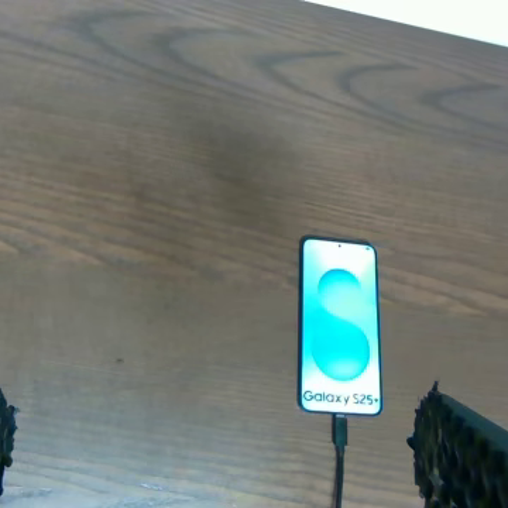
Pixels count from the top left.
How wide is the phone where the fingers would close on it in mm? Reply in plain English.
=> Maybe 76 millimeters.
Need to know how long the phone is before moving on. In mm, please. Reply in plain English.
=> Somewhere around 156 millimeters.
